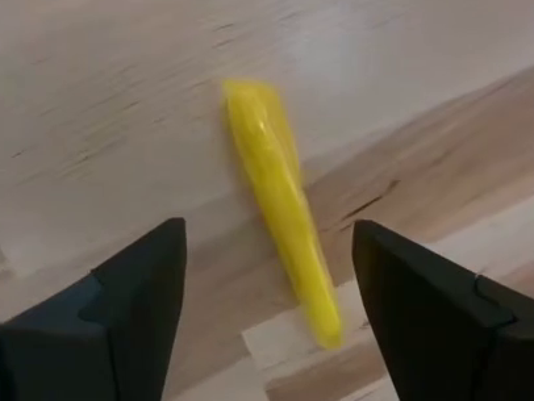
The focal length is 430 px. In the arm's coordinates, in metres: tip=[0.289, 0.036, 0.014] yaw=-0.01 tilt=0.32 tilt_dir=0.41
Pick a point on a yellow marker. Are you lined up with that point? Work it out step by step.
Yellow marker: at (263, 136)
Spot straight below the gripper: (272, 237)
Gap right in the picture ≈ -0.003 m
Gap up in the picture ≈ 0.027 m
Picture right, in the arm's axes = (cos(yaw), sin(yaw)) = (cos(-0.01), sin(-0.01)) = (1.000, -0.010)
Picture up, in the arm's axes = (-sin(yaw), cos(yaw)) = (0.010, 1.000)
Move = gap right × picture right + gap up × picture up = -0.003 × (1.000, -0.010) + 0.027 × (0.010, 1.000) = (-0.003, 0.027) m
Goal = tip + move = (0.289, 0.036) + (-0.003, 0.027) = (0.286, 0.063) m
Distance to move = √((-0.003)² + 0.027²) = 0.027 m
Lined up (within 0.02 m)? 0.027 ≥ 0.02, so no
